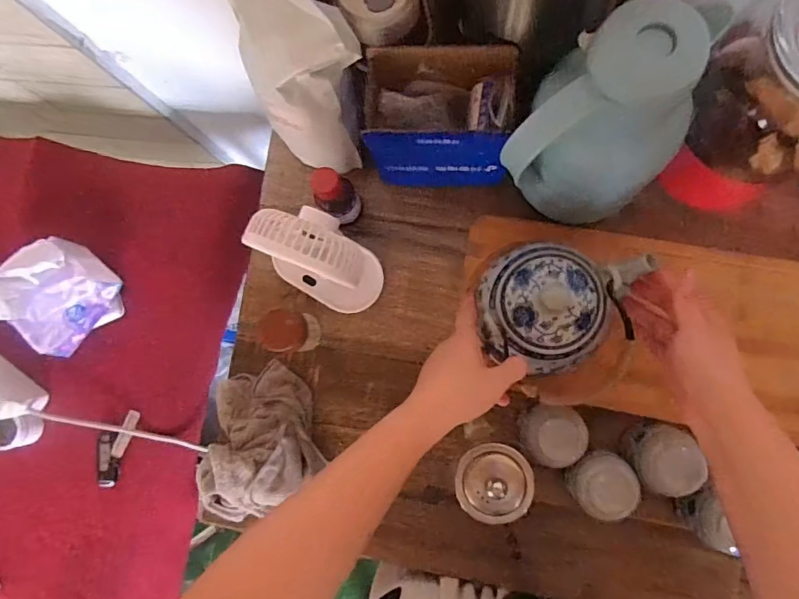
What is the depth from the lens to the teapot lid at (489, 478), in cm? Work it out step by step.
Edges: (494, 442), (494, 525)
True size across the view ~ 7.9 cm
Size in the image = 525 - 442 = 83 px
Focal length ~ 490 px
Depth = focal length * true size / size in the image = 490 * 7.9 / 83 = 46.6 cm
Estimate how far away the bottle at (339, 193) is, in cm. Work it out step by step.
Edges: (310, 177), (361, 213)
True size across the view ~ 7.2 cm
Size in the image = sqrt((361 - 310)**2 + (213 - 177)**2) = 62 px
Depth = focal length * true size / size in the image = 490 * 7.2 / 62 = 56.9 cm
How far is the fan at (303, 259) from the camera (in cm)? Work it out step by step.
Edges: (261, 209), (370, 307)
True size across the view ~ 15.7 cm
Size in the image = sqrt((370 - 261)**2 + (307 - 209)**2) = 147 px
Depth = focal length * true size / size in the image = 490 * 15.7 / 147 = 52.3 cm
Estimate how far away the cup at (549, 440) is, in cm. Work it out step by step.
Edges: (519, 435), (589, 435)
True size across the view ~ 7.2 cm
Size in the image = 589 - 519 = 70 px
Depth = focal length * true size / size in the image = 490 * 7.2 / 70 = 50.4 cm
